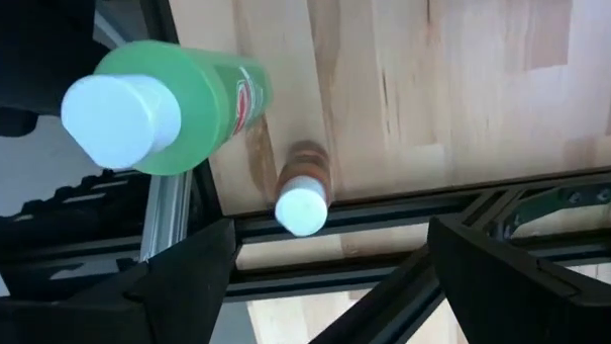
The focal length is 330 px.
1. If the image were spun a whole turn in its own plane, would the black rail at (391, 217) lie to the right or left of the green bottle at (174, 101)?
right
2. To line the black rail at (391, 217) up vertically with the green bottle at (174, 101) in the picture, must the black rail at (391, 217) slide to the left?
yes
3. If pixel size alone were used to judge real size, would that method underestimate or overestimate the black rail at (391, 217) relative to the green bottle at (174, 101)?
underestimate
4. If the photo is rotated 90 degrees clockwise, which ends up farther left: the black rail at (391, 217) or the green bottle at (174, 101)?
the black rail
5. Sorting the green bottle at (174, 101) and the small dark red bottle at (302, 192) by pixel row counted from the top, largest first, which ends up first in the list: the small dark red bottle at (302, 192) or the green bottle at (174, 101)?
the small dark red bottle
